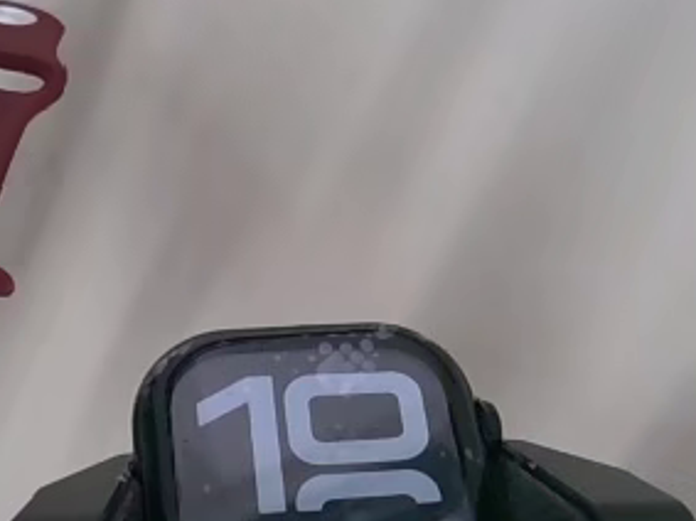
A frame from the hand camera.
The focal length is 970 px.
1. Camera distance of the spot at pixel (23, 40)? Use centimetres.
About 19.3 centimeters
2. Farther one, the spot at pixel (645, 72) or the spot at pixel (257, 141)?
The spot at pixel (257, 141)
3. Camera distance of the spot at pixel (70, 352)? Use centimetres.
About 22.5 centimeters
